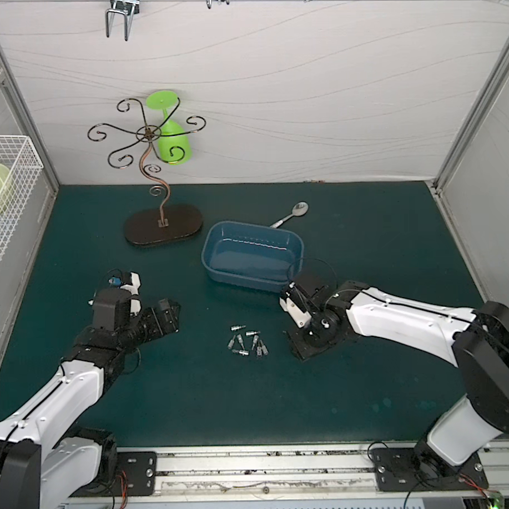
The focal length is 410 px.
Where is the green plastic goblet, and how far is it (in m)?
(173, 147), 0.846 m
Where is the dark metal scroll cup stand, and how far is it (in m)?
(147, 230), 1.093 m
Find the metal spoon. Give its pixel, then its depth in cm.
(300, 208), 116.1 cm
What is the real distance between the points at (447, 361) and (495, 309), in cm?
8.7
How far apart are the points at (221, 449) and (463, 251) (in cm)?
83.7
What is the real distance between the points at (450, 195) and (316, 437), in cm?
85.5
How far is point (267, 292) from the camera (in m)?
1.00
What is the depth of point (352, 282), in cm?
68.7
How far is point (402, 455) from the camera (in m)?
0.77
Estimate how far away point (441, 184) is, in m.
1.26
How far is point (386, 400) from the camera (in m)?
0.84
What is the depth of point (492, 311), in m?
0.49
